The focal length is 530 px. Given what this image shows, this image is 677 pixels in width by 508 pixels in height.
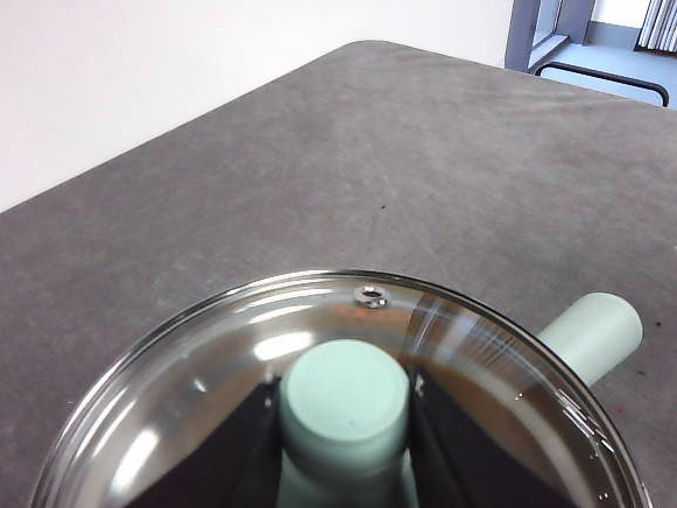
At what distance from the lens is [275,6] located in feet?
2.280

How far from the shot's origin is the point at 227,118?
2.161 ft

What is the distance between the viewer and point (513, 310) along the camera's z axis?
39.9 cm

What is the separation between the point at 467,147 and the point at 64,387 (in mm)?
455

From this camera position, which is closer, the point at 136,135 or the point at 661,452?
the point at 661,452

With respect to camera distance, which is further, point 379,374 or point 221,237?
point 221,237

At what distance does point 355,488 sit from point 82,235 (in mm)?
444

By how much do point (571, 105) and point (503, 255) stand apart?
0.320m

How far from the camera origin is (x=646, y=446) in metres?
0.313

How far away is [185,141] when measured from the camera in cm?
61.6

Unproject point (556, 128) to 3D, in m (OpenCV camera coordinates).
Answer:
(0.254, -0.146, 0.617)

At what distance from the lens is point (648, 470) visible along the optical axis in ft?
0.992

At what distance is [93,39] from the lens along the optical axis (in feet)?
1.707

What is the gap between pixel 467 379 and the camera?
0.168m

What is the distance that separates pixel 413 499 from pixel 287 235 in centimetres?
36.9

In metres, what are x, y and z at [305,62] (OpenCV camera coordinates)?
(-0.048, -0.282, 0.786)

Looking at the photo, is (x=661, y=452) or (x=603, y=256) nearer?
(x=661, y=452)

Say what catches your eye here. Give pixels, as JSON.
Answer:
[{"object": "glass lid", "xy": [198, 389]}]
